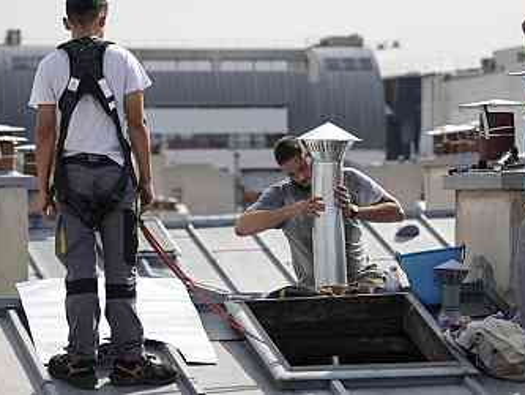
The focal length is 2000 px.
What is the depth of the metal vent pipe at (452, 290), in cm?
1085.2
